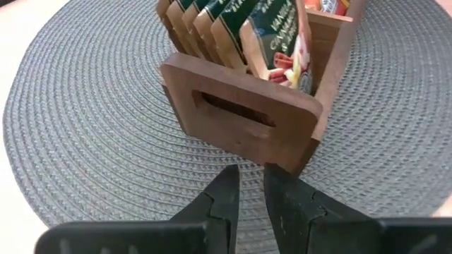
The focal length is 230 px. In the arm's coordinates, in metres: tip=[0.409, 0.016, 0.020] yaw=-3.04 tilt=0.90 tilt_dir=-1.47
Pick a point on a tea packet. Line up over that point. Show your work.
Tea packet: at (275, 30)
Where the gripper would land: (245, 186)
Offset right in the image ≈ 0.010 m
Offset up in the image ≈ 0.044 m
Image right, in the arm's axes = (cos(yaw), sin(yaw)) = (cos(-3.04), sin(-3.04)) = (-0.995, -0.101)
Image up, in the arm's axes = (-sin(yaw), cos(yaw)) = (0.101, -0.995)
Move = offset right × image right + offset up × image up = 0.010 × (-0.995, -0.101) + 0.044 × (0.101, -0.995) = (-0.006, -0.045) m
Goal = tip + move = (0.409, 0.016) + (-0.006, -0.045) = (0.403, -0.029) m
Distance to move = √((-0.006)² + (-0.045)²) = 0.045 m
Lined up before the move (within 0.02 m)? 0.045 ≥ 0.02, so no
